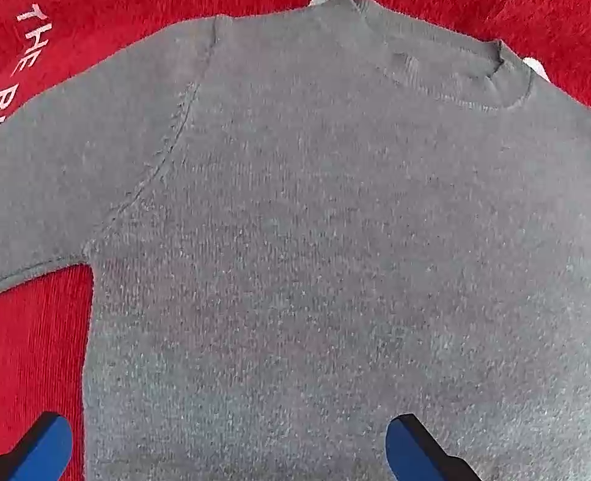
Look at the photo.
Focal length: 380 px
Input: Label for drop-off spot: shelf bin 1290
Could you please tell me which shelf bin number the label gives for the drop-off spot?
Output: Bin 1290
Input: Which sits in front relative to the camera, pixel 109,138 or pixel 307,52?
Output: pixel 109,138
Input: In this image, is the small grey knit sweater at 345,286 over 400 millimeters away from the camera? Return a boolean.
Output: false
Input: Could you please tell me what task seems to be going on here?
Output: The robot seems to be getting ready to handle or fold a garment that is laid out flat.
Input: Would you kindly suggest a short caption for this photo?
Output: Grey sweater on red fabric
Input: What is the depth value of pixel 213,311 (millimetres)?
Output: 169
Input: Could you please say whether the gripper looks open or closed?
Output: The gripper looks open, with its two blue-tipped fingers spread apart.
